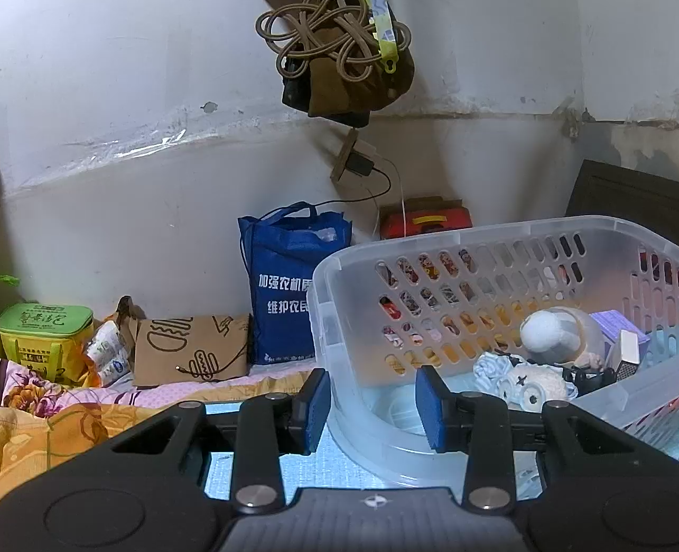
* **viewer distance to pixel (630,117):** 0.90 m.
* **pixel (356,258) depth from viewpoint:** 0.27 m.
* **pixel (507,136) depth:** 1.05 m.
* **camera depth of pixel (382,120):** 0.96 m.
* **pixel (314,401) depth from viewpoint:** 0.11 m.
